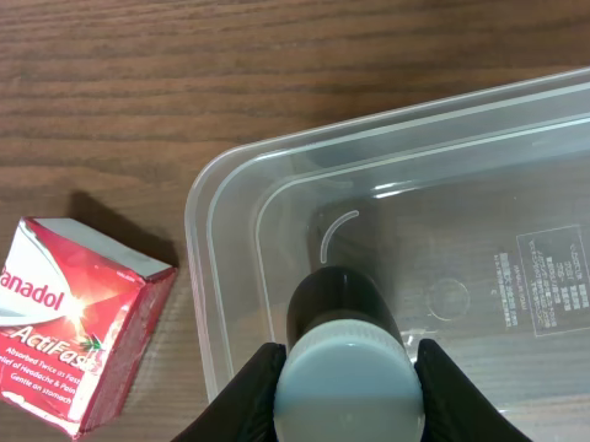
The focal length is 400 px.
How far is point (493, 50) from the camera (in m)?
0.196
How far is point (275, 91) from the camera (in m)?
0.208
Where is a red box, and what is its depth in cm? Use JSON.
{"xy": [80, 295], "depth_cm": 18.0}
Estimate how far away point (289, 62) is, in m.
0.208
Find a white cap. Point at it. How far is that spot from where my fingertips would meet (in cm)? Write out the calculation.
Where the fingertips would meet: at (334, 362), depth ≈ 9.5 cm
White cap: at (348, 391), depth ≈ 7.7 cm
Ahead = object depth − fingertip depth = 7.7 − 9.5 = -1.8 cm
Right of the fingertips ≈ 0.3 cm
Down from the fingertips ≈ -0.1 cm
Total distance = √(ahead² + right² + down²) = √((-1.8)² + 0.3² + (-0.1)²) = 1.8 cm
